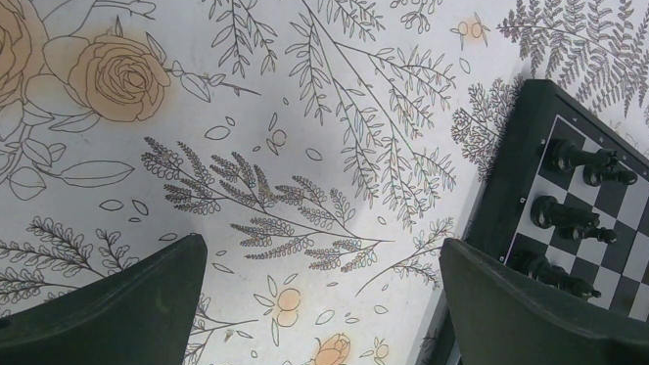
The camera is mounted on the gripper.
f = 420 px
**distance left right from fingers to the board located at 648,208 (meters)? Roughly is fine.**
Right: 0.22 metres

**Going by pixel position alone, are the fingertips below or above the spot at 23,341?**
Above

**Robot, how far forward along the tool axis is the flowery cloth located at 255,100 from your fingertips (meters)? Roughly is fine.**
0.04 metres

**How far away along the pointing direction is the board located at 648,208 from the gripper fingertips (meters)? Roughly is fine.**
0.09 metres

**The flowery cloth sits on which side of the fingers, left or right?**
Left

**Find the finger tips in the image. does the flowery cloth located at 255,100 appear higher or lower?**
Higher

